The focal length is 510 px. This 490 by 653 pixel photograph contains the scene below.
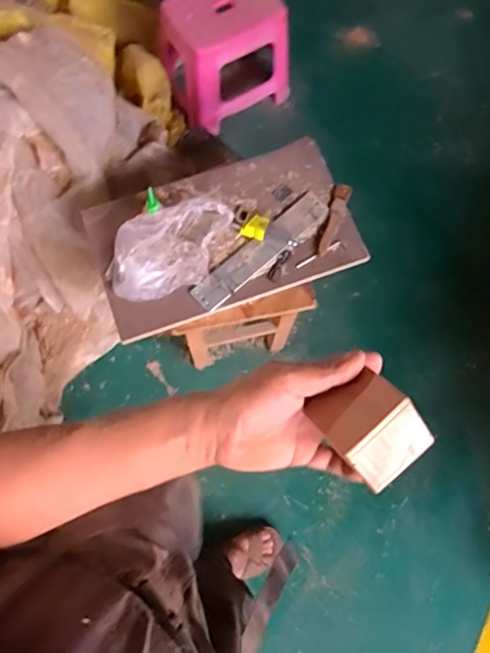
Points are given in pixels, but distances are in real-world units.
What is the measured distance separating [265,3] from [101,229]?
0.92 meters

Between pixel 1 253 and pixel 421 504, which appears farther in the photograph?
pixel 421 504

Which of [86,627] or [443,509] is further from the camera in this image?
[443,509]

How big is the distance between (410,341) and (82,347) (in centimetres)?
91.7

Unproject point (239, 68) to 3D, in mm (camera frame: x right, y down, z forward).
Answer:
(-19, -897, 1772)

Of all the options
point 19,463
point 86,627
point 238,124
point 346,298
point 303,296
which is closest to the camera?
point 86,627

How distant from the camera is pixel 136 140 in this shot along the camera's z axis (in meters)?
1.33

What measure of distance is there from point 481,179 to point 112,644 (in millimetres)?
1708

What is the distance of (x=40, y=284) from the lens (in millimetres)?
1313

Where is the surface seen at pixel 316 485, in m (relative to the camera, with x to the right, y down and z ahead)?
(0.194, 0.434, 1.389)

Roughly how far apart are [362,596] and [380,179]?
1.21 meters

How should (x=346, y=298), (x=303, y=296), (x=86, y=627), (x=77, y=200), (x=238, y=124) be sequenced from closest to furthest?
(x=86, y=627), (x=303, y=296), (x=77, y=200), (x=346, y=298), (x=238, y=124)

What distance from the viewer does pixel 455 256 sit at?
1.52 m

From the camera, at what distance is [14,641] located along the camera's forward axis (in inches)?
11.66

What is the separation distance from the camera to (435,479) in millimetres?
1338

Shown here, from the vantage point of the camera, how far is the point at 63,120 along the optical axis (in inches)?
43.67

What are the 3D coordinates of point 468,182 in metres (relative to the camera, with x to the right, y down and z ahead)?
(0.721, -0.463, 1.645)

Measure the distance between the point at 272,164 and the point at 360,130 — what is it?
0.76 meters

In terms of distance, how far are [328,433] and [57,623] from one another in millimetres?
215

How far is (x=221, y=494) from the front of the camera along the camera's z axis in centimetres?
134.1

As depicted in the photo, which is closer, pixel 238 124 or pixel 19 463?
pixel 19 463

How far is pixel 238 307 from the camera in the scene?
102.1 centimetres

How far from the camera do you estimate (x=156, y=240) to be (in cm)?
100.3
